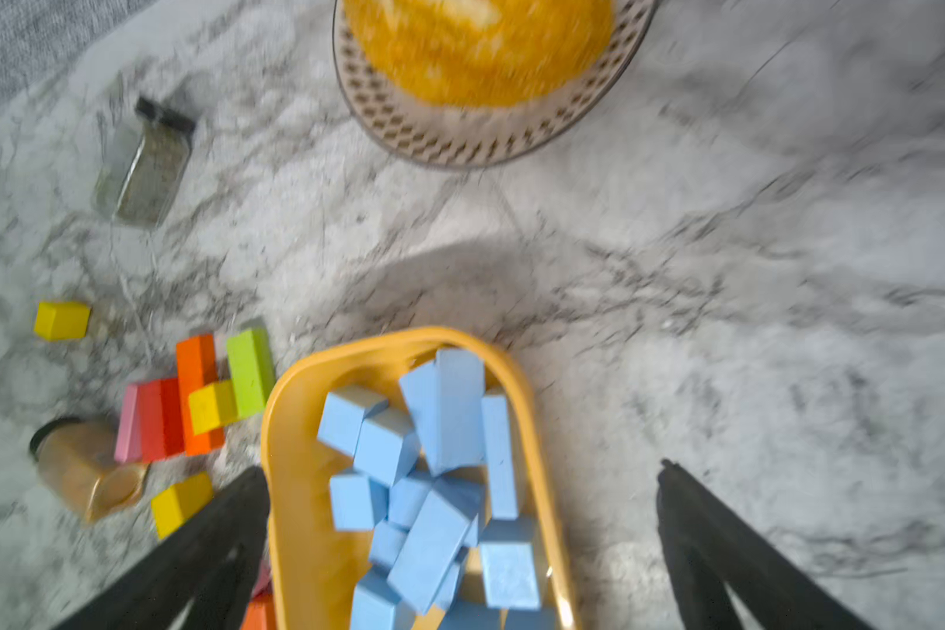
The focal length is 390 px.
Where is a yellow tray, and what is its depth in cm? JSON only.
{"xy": [320, 558], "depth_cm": 25.1}
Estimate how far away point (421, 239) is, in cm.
28.0
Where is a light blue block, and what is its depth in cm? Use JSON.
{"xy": [386, 456], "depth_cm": 24.4}
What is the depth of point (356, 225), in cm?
30.2
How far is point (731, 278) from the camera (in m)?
0.209
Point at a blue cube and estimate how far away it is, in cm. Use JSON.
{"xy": [515, 563], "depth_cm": 20.6}
